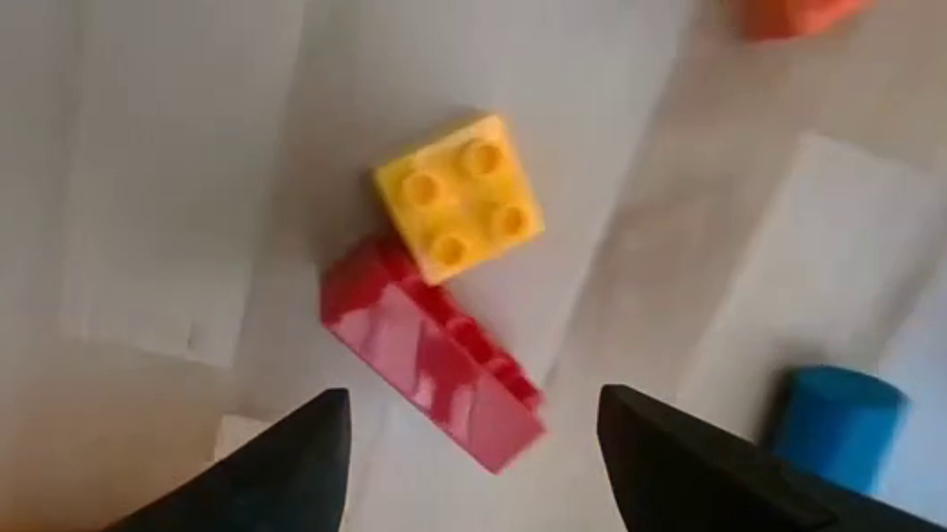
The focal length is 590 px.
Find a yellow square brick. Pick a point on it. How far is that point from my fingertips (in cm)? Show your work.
Where the fingertips would meet: at (473, 425), depth ≈ 10.9 cm
Yellow square brick: at (462, 206), depth ≈ 14.0 cm
Forward = object depth - fingertip depth = 14.0 - 10.9 = 3.1 cm
Right of the fingertips ≈ 0.1 cm
Down from the fingertips ≈ -4.7 cm
Total distance = √(forward² + right² + down²) = √(3.1² + 0.1² + (-4.7)²) = 5.6 cm
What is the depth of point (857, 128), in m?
0.17
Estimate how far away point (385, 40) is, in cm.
14.2
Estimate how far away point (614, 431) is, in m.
0.10
